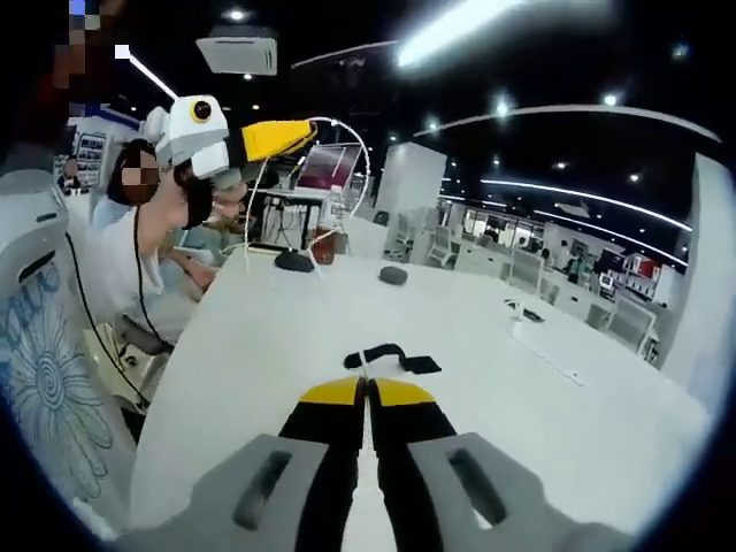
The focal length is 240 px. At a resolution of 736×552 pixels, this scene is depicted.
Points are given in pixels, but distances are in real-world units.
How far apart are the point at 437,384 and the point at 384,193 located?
5.041 m

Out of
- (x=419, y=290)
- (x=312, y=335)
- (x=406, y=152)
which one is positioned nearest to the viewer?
(x=312, y=335)

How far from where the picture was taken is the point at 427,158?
464.1 centimetres

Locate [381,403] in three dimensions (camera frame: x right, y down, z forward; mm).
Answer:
(6, 53, 89)

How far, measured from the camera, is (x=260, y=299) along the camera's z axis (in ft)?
1.209

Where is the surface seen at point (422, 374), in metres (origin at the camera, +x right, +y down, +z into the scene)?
(0.069, 0.125, 0.275)

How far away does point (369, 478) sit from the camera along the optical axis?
0.455 ft

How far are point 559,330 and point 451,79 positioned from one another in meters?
3.208

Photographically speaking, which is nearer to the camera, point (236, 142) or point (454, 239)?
point (236, 142)

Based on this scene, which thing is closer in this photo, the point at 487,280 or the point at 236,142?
the point at 236,142

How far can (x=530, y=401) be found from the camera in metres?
0.238

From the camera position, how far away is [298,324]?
0.326 metres

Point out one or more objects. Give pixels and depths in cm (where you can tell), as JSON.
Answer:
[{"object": "white earphone cable", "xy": [367, 168]}, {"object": "strap", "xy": [422, 365], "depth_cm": 29.2}, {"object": "counter", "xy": [265, 345], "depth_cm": 26.0}]

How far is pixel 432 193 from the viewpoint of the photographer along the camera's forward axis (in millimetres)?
4798

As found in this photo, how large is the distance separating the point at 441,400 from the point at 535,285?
2438 mm

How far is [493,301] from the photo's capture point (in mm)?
679

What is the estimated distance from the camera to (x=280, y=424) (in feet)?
0.528

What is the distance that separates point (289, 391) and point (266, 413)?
3.7 centimetres
